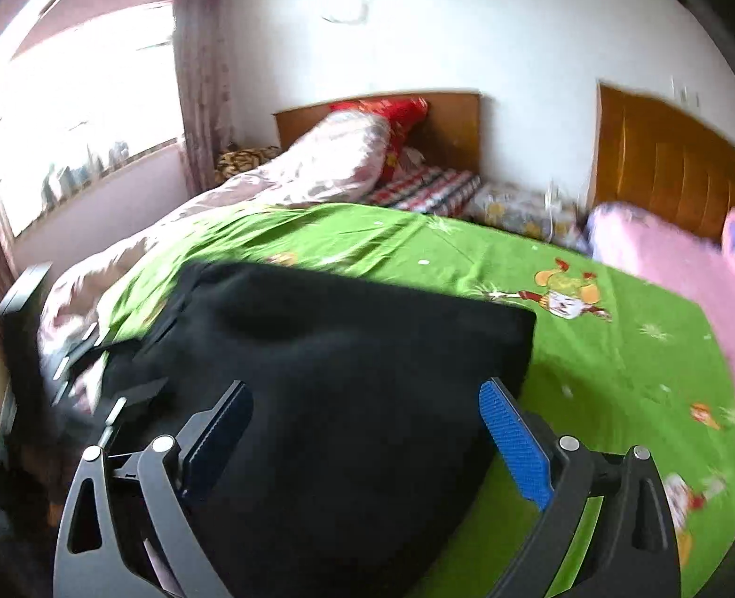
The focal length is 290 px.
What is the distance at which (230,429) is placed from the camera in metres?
0.085

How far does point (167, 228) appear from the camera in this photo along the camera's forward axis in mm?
783

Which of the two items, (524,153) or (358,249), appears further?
(524,153)

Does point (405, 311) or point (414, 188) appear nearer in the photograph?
point (405, 311)

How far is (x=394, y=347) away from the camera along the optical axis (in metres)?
0.197

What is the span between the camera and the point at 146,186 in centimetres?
153.1

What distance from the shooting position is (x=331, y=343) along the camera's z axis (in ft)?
0.663

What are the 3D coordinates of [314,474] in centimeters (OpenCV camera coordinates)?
(-2.7, 9.0, 12.9)

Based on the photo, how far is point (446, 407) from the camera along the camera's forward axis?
16.0 centimetres

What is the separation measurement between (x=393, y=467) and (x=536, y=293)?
0.282 metres

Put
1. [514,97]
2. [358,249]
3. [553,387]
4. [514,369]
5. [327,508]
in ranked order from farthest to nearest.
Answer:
1. [514,97]
2. [358,249]
3. [553,387]
4. [514,369]
5. [327,508]

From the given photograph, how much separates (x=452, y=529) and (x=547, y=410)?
0.136 meters

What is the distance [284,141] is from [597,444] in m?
2.306

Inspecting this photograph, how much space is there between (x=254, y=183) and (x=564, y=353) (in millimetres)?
1461

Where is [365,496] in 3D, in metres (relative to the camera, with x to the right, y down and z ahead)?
(-0.001, 0.097, 0.120)

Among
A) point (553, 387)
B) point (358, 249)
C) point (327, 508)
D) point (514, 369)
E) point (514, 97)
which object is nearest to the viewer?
point (327, 508)

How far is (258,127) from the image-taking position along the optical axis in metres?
1.942

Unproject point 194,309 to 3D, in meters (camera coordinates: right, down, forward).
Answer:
(-0.154, 0.008, 0.227)

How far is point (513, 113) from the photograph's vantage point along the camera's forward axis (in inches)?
42.32

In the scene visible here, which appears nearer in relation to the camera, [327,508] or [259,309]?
[327,508]

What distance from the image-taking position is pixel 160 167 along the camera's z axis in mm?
1578

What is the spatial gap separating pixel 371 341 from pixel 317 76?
77.66 inches

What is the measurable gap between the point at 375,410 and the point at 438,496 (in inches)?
2.45
